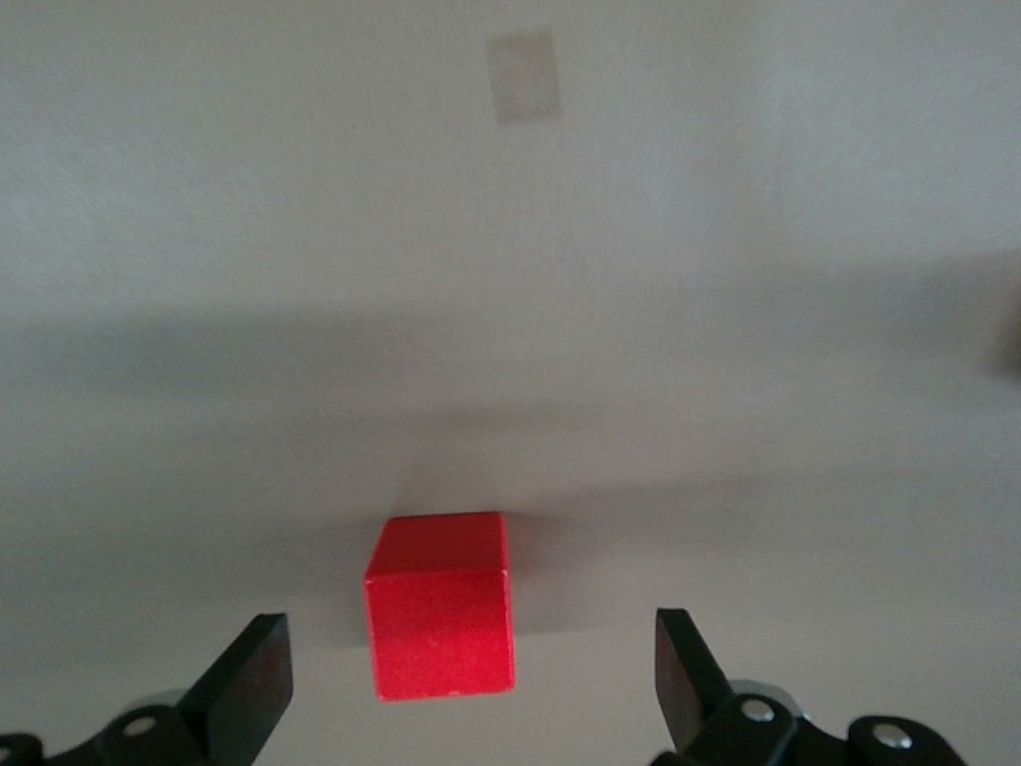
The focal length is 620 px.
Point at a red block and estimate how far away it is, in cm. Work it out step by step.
Pixel: (437, 575)
Endpoints: (432, 515), (443, 697)
Span in pixels = sqrt((443 - 432)^2 + (697 - 515)^2) = 182 px
True span: about 6.5 cm
Distance = focal length * true span / span in pixels = 620 * 6.5 / 182 = 22.1 cm
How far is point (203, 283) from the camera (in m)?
0.226
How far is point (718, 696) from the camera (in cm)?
11.4
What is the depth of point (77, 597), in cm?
24.9
